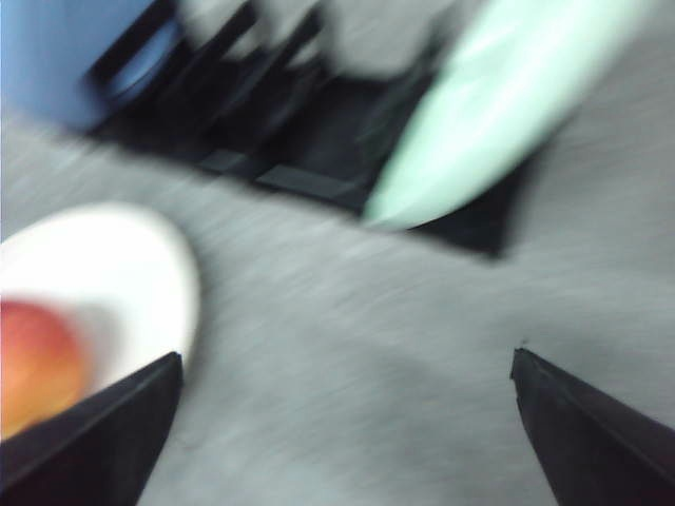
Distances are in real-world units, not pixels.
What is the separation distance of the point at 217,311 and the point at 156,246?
0.065 m

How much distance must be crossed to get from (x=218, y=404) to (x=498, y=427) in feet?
0.486

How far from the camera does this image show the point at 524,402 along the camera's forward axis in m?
0.110

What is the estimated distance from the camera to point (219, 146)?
0.355 meters

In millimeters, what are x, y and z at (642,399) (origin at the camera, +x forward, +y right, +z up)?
(220, 136, -68)

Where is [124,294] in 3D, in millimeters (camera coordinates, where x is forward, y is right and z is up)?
(324, -150, -29)

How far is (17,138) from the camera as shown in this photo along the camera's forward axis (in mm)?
448

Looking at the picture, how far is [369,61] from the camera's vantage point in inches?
15.48

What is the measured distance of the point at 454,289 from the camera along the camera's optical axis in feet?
0.884

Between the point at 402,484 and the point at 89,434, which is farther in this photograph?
the point at 402,484

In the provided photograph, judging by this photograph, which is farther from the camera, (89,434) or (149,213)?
(149,213)

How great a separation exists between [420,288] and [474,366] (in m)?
0.053

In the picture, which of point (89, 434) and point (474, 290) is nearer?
point (89, 434)

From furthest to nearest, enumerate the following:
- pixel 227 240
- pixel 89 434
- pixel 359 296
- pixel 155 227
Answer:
pixel 155 227 → pixel 227 240 → pixel 359 296 → pixel 89 434

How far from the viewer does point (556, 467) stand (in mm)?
98

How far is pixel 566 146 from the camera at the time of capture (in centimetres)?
30.4

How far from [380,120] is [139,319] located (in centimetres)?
19.7

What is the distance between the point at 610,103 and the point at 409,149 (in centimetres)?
14.4

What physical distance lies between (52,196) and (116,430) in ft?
1.223

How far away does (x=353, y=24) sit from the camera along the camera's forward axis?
0.424 metres

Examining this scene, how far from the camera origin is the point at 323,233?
312 millimetres

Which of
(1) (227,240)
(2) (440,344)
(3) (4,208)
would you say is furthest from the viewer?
(3) (4,208)

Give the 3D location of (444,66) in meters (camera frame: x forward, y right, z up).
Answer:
(0.311, 0.064, 0.120)
